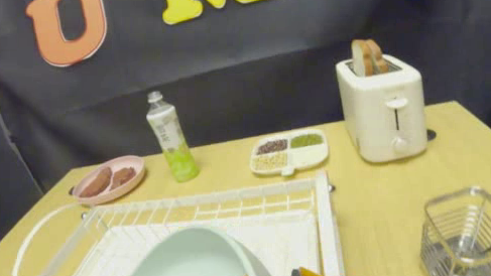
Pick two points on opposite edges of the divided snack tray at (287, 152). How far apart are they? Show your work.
True span ≈ 16.9 cm
Edge pixels: (249, 161), (327, 146)
Span in the image = √((327 - 249)² + (161 - 146)²) = 79 px
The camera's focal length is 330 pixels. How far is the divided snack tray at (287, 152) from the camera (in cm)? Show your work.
Distance = focal length · true span / span in the image = 330 · 16.9 / 79 = 70.6 cm
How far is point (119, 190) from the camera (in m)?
0.655
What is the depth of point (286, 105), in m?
0.866
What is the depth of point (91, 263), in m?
0.431
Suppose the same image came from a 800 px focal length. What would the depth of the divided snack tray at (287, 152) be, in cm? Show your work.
Distance = focal length · true span / span in the image = 800 · 16.9 / 79 = 171.1 cm
